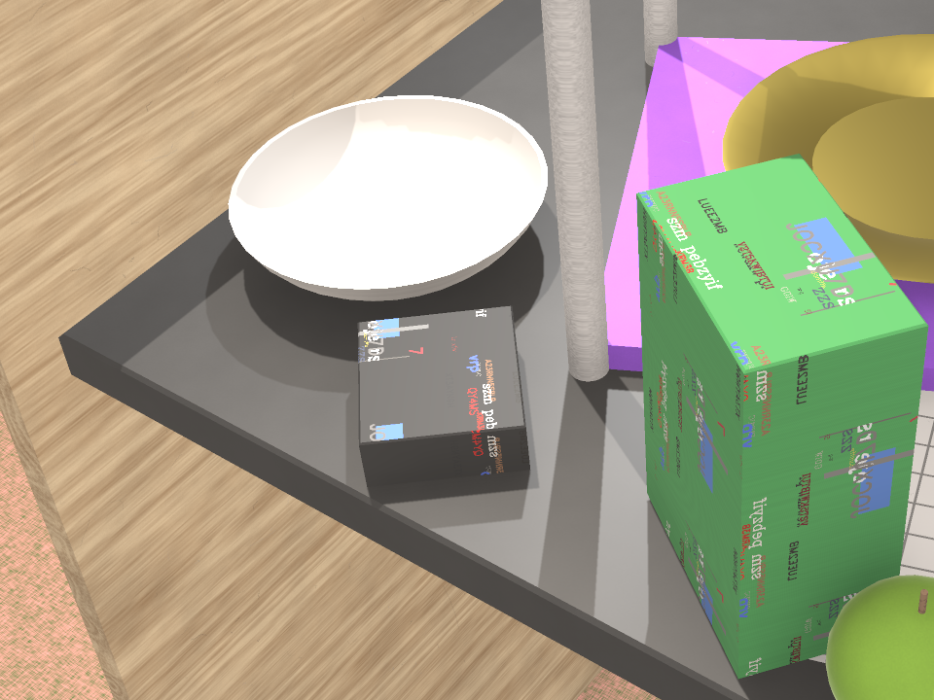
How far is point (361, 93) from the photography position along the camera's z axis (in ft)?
3.309

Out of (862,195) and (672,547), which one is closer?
(672,547)

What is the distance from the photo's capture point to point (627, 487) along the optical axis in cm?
70.5

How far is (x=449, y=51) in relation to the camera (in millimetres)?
972

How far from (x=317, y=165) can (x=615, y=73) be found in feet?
0.602

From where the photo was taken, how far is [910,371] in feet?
1.777

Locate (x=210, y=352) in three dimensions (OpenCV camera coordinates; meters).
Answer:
(-0.121, 0.001, 0.795)

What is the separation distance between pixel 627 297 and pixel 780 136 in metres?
0.133

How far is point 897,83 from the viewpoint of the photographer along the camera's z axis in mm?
866

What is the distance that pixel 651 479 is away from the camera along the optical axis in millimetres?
685

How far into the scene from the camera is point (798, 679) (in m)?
0.625

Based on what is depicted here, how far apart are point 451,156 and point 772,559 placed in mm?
354

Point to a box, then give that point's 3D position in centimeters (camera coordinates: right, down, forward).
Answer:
[774, 402], at (9.8, 1.7, 53.4)

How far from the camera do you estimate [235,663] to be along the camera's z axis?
112.4 centimetres

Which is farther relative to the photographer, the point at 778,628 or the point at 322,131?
the point at 322,131

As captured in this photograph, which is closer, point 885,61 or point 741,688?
point 741,688

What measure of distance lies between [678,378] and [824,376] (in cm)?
7.9

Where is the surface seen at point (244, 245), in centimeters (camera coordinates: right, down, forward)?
(-10.5, -5.0, 79.7)
